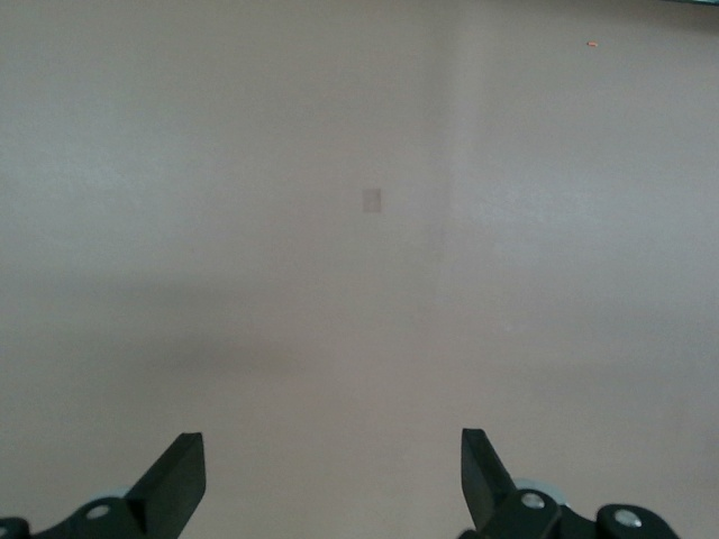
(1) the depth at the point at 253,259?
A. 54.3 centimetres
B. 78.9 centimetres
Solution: A
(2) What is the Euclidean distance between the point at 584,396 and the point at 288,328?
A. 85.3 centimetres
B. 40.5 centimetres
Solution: B
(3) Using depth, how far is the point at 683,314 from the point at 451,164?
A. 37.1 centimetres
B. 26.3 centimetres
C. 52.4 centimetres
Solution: A
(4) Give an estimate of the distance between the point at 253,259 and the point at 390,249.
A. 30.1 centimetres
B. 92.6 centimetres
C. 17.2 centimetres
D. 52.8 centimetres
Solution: C
